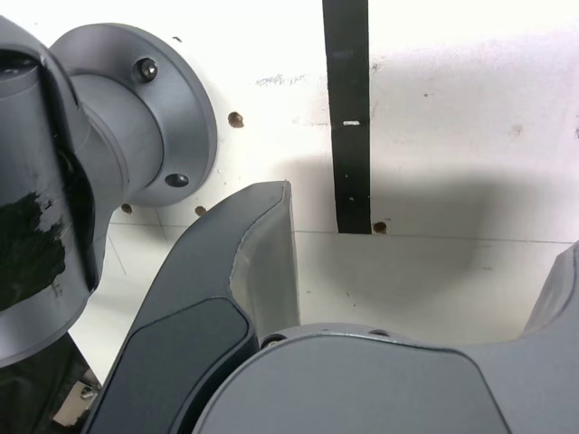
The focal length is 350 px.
Query: From the viewpoint of this shot, is the point at x=191, y=66 under 38 centimeters away? Answer yes or no.
Result: yes
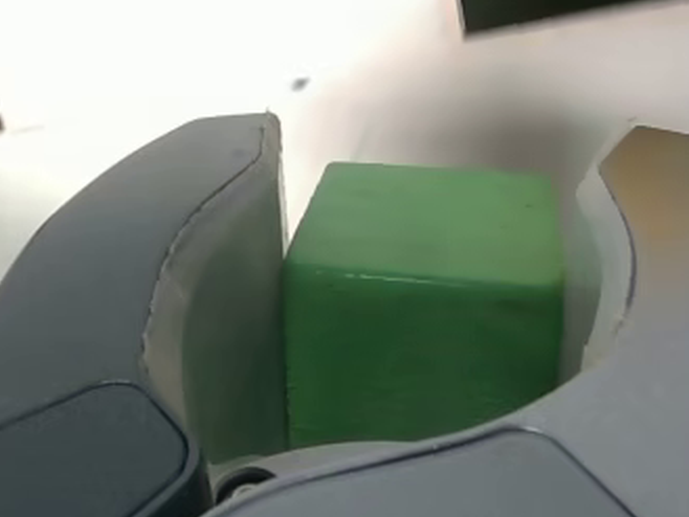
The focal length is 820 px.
Query: From the viewpoint of this shot, is the point at x=683, y=68 under 15 centimeters away? Answer yes or no.
Result: no
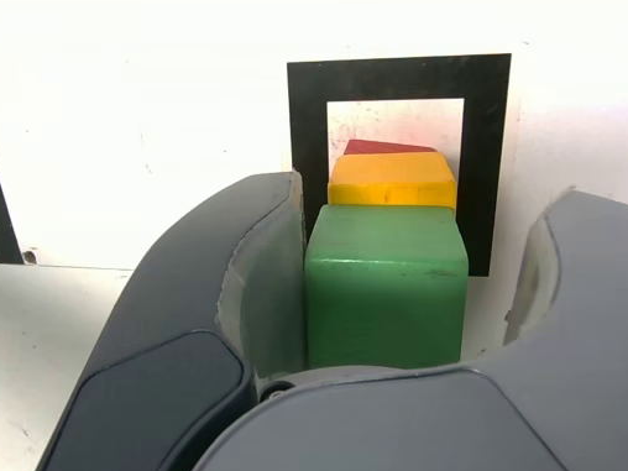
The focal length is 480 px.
Query: From the viewpoint of this shot, is the point at x=244, y=46 under 30 centimeters away? Answer yes or no.
Result: yes
